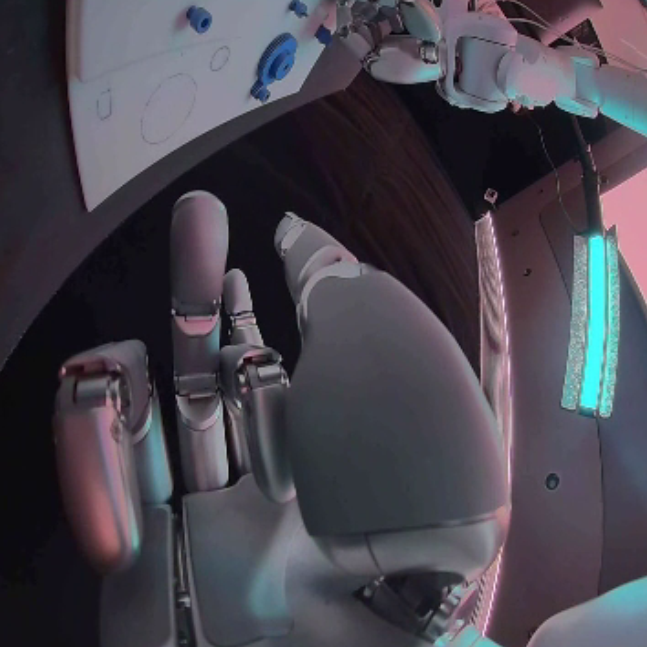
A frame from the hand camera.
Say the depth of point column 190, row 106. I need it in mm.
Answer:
190 millimetres
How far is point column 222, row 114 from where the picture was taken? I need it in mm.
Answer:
250 millimetres
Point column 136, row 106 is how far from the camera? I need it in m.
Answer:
0.130 metres
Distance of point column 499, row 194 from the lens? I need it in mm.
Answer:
2541 millimetres
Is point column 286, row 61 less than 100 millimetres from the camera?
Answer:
nope
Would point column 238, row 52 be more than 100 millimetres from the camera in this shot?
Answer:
yep
